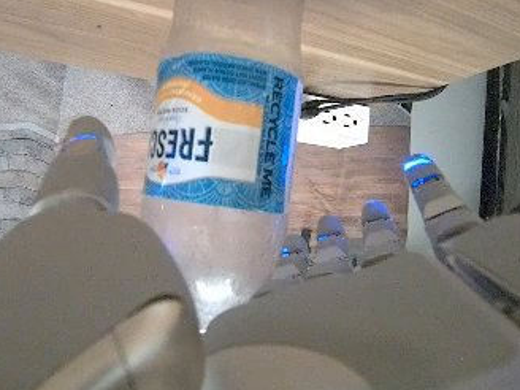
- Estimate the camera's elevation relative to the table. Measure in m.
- Approx. 0.143 m
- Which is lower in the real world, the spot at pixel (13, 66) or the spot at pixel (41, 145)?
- The spot at pixel (13, 66)
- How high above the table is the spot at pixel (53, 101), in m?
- Approx. 0.035 m
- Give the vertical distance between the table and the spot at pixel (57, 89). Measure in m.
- Approx. 0.021 m
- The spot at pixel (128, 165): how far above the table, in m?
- Approx. 0.100 m
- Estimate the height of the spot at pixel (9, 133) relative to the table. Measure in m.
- Approx. 0.080 m
